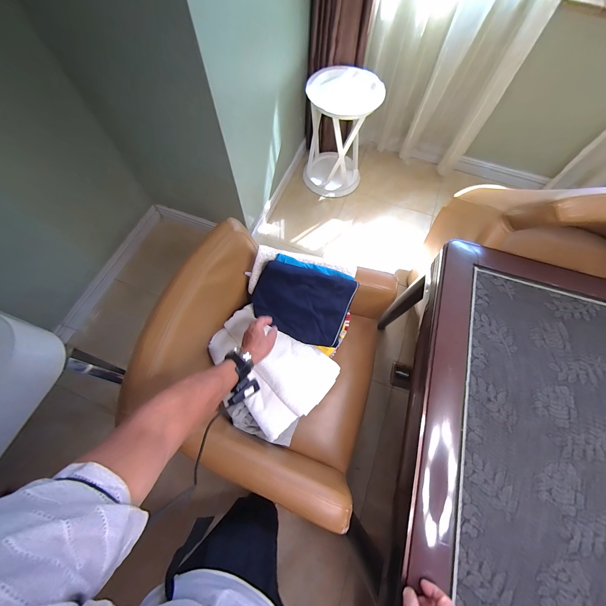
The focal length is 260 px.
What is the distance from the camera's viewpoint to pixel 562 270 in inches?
37.16

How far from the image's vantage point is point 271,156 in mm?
1488

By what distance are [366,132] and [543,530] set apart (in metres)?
2.119

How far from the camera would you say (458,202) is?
1138 mm

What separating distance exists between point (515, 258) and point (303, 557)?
1418mm

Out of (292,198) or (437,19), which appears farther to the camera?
(292,198)

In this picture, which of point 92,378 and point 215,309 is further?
point 92,378

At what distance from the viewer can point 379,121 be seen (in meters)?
1.746

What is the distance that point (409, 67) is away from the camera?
1.471 m

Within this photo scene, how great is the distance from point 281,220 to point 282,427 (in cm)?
166.7

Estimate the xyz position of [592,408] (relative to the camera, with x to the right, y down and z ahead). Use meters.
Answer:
(0.666, 0.244, 0.594)

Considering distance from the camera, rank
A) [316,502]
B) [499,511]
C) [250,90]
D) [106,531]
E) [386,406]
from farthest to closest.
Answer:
[386,406]
[250,90]
[316,502]
[499,511]
[106,531]

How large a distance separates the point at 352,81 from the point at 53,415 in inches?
83.95

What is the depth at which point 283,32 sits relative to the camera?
3.685ft

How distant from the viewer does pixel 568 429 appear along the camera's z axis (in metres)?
0.575

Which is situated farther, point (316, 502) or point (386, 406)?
point (386, 406)

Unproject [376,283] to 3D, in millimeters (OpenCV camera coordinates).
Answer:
(237, -63, 832)

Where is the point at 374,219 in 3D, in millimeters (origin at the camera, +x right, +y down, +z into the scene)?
(493, -581, 1782)

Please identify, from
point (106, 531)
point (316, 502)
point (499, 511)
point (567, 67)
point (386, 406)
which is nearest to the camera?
point (106, 531)

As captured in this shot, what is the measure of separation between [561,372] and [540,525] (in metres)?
0.335

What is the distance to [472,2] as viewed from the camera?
1169 millimetres

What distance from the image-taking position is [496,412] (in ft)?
1.926

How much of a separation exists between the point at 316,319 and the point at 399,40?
5.445ft
